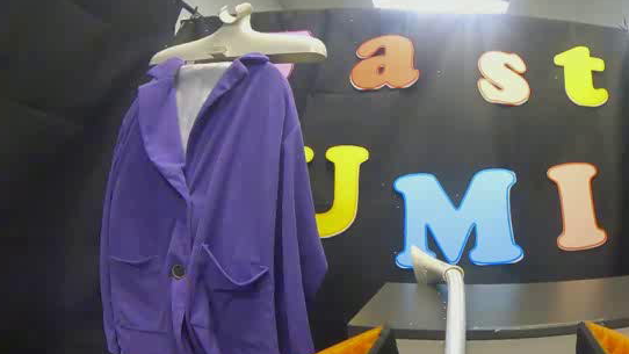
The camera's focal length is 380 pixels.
Find a purple jacket and give the pixel.
(212, 235)
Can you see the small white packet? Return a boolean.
false
What distance separates the spot at pixel (301, 298) from the camera? Reply in plain English.
Roughly 20.3 inches from the viewpoint.
